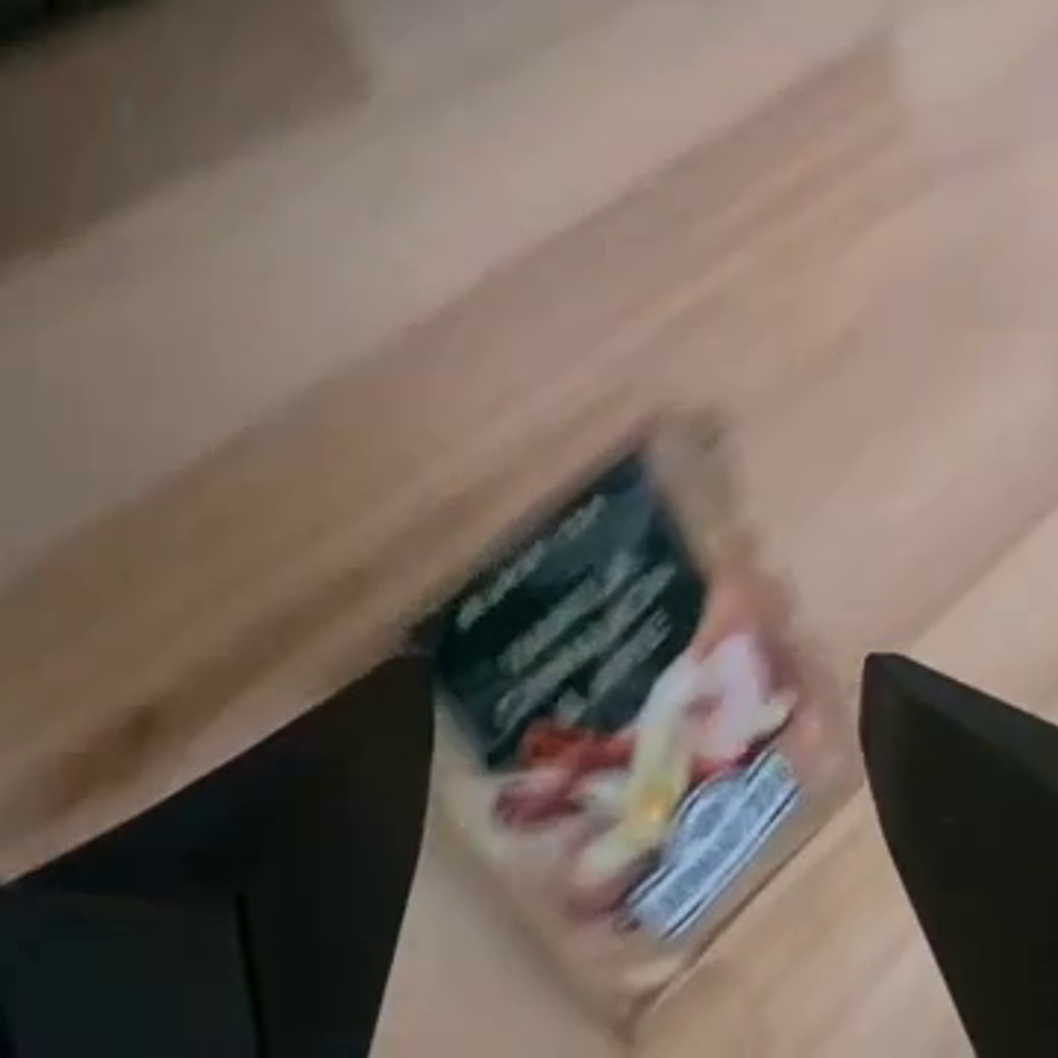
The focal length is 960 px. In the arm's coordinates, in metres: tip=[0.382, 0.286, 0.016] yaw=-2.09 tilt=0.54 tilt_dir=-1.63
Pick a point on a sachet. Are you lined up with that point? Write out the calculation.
Sachet: pixel (618, 750)
Going straight down, the gripper lands at: (571, 665)
Error right in the picture ≈ 0.009 m
Error up in the picture ≈ -0.013 m
Picture right, in the arm's axes = (cos(yaw), sin(yaw)) = (cos(-2.09), sin(-2.09)) = (-0.496, -0.868)
Picture up, in the arm's axes = (-sin(yaw), cos(yaw)) = (0.868, -0.496)
Move = error right × picture right + error up × picture up = 0.009 × (-0.496, -0.868) + (-0.013) × (0.868, -0.496) = (-0.016, -0.001) m
Goal = tip + move = (0.382, 0.286) + (-0.016, -0.001) = (0.366, 0.285) m
Distance to move = √((-0.016)² + (-0.001)²) = 0.016 m
Lined up (within 0.02 m)? 0.016 < 0.02, so yes
